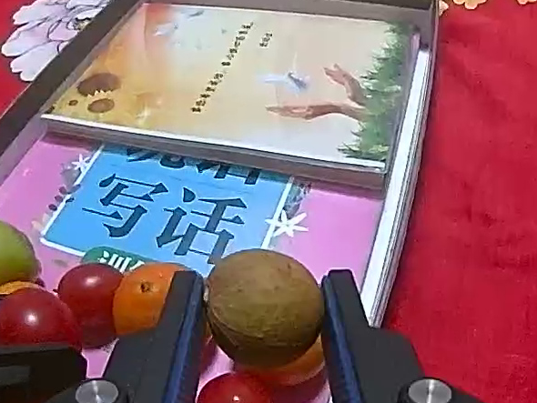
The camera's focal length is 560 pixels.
I need the width of the brown round fruit seen at (264,301). Measure in metres. 0.023 m
i need the depth for the brown round fruit seen at (264,301)
Measure in metres. 0.106 m
